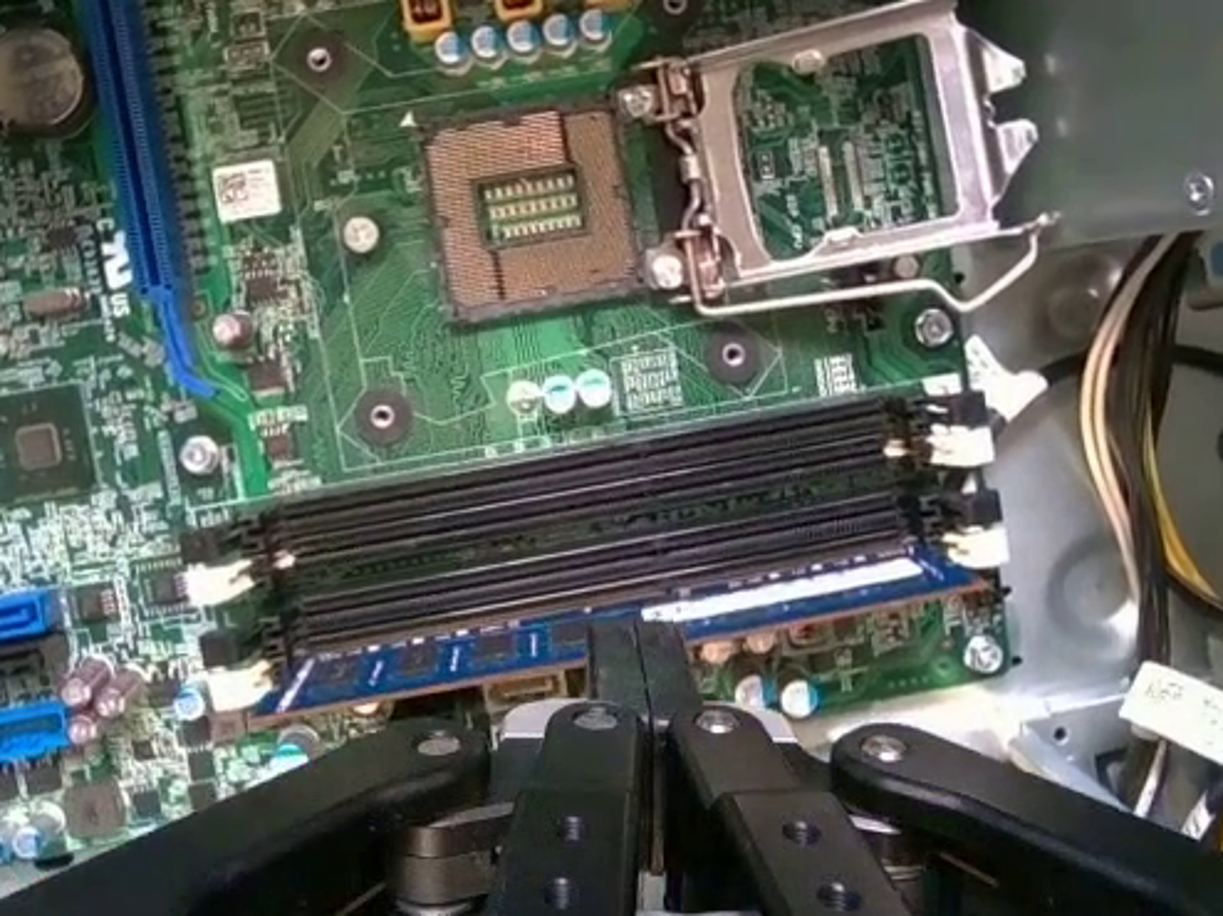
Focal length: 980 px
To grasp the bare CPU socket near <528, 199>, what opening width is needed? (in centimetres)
3.9 cm.
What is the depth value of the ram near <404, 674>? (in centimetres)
18.1 cm.
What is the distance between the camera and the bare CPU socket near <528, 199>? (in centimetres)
20.5 cm.
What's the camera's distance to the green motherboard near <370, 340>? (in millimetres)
206 mm.
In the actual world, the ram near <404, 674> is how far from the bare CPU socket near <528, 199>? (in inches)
3.8 in.
